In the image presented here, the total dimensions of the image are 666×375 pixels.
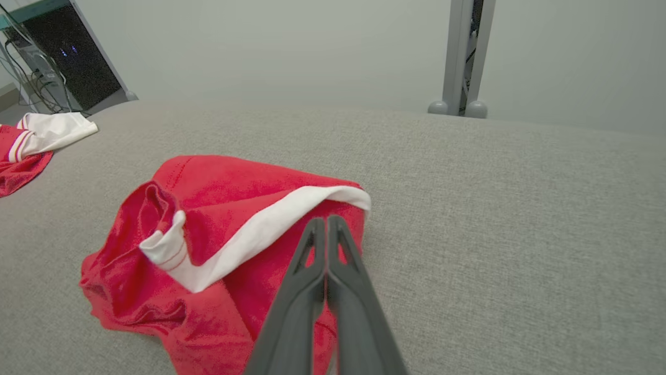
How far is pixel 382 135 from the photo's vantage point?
1.115 ft

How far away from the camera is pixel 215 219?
0.156 metres

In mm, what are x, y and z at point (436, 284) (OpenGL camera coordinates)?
(64, -60, -190)

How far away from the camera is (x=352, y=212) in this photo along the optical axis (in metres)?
0.175

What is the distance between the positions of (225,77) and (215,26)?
0.127 m

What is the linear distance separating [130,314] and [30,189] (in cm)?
36.7

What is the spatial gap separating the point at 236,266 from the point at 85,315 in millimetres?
164

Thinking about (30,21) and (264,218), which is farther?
(30,21)

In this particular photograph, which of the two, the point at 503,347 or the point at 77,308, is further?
the point at 77,308

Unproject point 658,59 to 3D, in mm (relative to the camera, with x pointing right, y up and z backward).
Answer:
(494, 195, -462)

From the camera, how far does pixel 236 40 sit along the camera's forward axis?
71.6 cm

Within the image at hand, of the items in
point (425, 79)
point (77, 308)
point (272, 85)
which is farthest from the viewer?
point (272, 85)

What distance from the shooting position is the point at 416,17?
0.550 m

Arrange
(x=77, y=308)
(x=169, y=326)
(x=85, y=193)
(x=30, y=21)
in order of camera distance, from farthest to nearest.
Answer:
(x=30, y=21)
(x=85, y=193)
(x=77, y=308)
(x=169, y=326)

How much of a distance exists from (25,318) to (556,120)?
78.5 cm

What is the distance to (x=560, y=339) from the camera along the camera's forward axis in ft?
0.517

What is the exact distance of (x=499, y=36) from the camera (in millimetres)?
530

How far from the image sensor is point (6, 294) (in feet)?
0.786

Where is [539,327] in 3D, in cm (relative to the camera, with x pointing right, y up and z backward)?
(11.1, -7.5, -16.3)

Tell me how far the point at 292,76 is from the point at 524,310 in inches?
26.59

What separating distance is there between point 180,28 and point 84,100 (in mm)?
1215

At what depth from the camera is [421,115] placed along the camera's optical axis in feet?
1.248

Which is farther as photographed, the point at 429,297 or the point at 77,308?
the point at 77,308
